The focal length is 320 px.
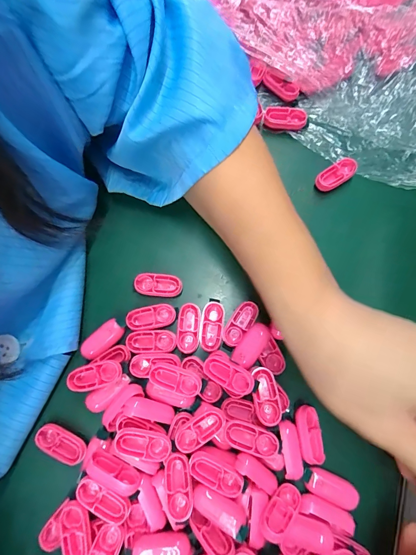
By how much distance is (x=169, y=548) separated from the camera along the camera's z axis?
0.181 metres

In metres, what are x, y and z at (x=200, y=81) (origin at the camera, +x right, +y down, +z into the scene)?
(-0.004, -0.108, 0.174)

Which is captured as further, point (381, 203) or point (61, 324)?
point (381, 203)

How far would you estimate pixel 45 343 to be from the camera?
0.210m

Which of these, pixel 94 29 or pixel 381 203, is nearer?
pixel 94 29

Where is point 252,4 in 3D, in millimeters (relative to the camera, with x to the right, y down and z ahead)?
(34, -204, 236)

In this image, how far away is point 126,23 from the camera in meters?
0.159

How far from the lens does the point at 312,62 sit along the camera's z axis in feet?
0.742

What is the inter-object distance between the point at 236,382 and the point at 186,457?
0.179ft

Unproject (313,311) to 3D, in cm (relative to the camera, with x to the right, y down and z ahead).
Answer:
(5.4, 1.7, 16.2)

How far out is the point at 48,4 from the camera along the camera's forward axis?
13.6 centimetres

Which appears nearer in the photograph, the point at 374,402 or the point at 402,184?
the point at 374,402

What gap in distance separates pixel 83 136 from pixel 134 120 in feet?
0.114

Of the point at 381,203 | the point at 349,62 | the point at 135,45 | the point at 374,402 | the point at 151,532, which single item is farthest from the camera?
the point at 381,203

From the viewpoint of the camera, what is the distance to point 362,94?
0.225 metres

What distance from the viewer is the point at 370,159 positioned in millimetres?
252

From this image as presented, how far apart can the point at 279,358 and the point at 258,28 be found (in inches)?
9.46

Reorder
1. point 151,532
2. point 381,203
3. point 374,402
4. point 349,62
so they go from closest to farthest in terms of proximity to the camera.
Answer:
point 374,402, point 151,532, point 349,62, point 381,203

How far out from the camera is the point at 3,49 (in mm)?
136

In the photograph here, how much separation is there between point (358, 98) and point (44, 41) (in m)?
0.201

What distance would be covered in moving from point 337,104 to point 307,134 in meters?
0.032

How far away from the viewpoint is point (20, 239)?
0.187 metres

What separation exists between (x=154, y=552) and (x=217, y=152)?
232 millimetres
